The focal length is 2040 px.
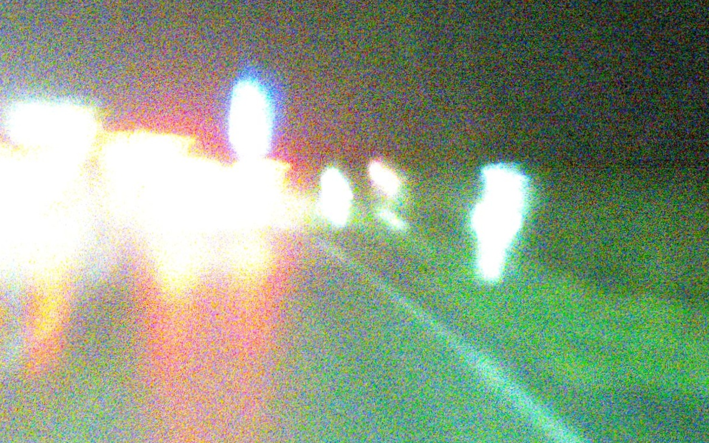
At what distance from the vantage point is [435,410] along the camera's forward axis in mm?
12394

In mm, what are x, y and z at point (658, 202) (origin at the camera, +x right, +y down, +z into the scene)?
(3696, -235, 24907)

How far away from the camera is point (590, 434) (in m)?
11.2

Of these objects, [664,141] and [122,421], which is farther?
[664,141]

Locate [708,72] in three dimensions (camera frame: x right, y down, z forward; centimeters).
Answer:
(433, -182, 2507)

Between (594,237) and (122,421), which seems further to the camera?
(594,237)

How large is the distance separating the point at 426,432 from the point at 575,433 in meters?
0.83

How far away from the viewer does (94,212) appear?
36.6 metres

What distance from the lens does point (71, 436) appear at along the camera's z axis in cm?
1089

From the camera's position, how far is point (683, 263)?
23.4 meters

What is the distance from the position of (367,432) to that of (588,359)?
4129 millimetres

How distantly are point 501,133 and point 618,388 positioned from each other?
103 ft

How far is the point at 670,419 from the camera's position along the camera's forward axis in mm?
11960

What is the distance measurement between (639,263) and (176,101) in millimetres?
46238

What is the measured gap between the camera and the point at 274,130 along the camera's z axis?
70307 millimetres

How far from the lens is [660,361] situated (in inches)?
584

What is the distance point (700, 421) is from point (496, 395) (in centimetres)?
135

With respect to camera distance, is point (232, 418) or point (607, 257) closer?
point (232, 418)

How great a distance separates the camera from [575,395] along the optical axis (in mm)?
13295

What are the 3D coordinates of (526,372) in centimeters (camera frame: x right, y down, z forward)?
(119, 104, 1421)

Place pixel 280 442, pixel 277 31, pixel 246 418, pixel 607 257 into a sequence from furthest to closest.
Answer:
pixel 277 31 > pixel 607 257 > pixel 246 418 > pixel 280 442

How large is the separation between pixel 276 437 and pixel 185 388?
7.93 ft

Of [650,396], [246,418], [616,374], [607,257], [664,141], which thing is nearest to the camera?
[246,418]
